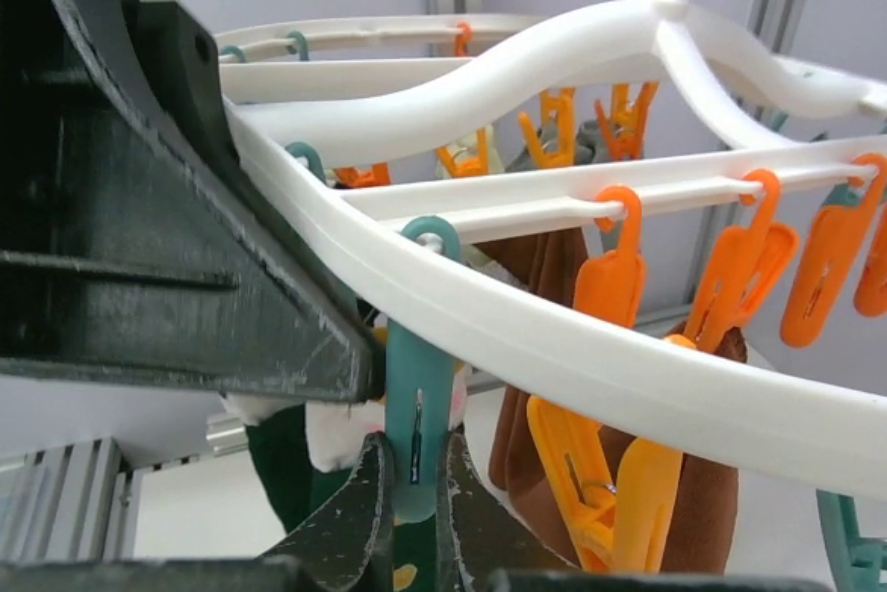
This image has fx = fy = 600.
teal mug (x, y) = Not visible.
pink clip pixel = No pink clip in this image.
hand lateral shift for the teal clip at <413, 400> = Left by 0.1 centimetres.
